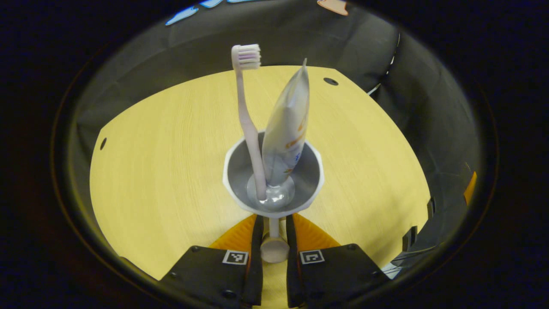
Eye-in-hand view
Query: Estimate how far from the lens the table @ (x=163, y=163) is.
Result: The table @ (x=163, y=163) appears at a camera distance of 0.215 m.
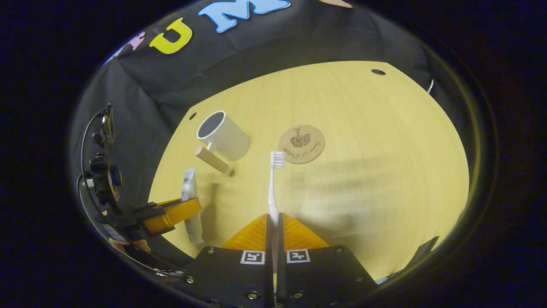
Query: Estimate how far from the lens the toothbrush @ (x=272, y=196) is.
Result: The toothbrush @ (x=272, y=196) appears at a camera distance of 0.156 m.
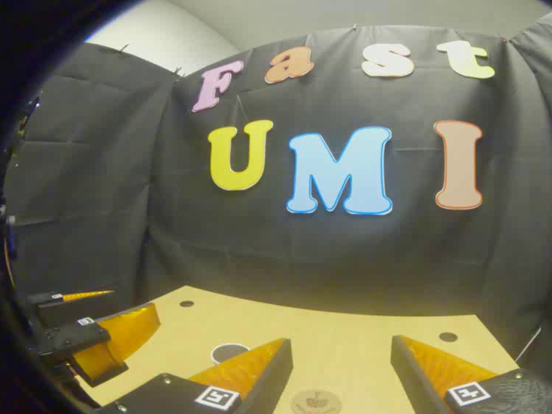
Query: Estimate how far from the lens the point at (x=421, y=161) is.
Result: The point at (x=421, y=161) appears at a camera distance of 0.547 m.
